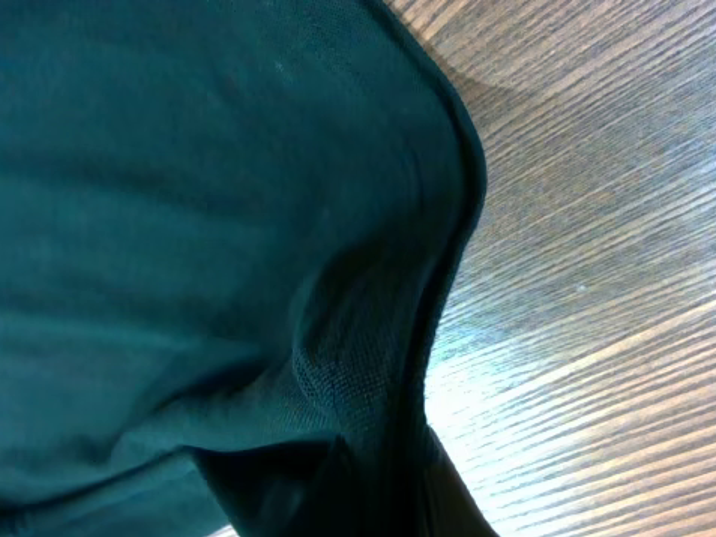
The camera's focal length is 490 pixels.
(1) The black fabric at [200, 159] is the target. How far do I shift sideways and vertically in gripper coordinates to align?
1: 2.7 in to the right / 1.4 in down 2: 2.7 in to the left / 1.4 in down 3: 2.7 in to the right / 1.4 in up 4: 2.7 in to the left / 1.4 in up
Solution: 4
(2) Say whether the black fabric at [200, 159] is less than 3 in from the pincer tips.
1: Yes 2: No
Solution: 2
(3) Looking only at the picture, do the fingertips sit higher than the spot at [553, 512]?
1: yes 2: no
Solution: 1
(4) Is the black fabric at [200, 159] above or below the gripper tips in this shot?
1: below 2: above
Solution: 2
